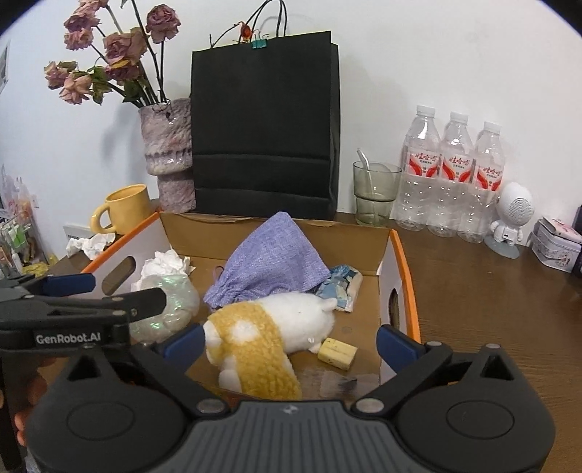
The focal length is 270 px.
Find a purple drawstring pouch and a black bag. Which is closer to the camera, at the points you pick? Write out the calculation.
Purple drawstring pouch: pixel (275, 258), depth ≈ 29.1 cm
Black bag: pixel (265, 107), depth ≈ 36.8 cm
Compare the depths: 29.1 < 36.8
Answer: purple drawstring pouch
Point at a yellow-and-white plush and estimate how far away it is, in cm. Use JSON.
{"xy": [251, 339], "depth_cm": 19.4}
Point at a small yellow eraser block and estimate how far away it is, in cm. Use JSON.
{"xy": [338, 353], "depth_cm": 23.2}
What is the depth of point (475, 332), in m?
0.253
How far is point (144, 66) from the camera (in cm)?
39.0
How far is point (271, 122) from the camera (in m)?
0.378
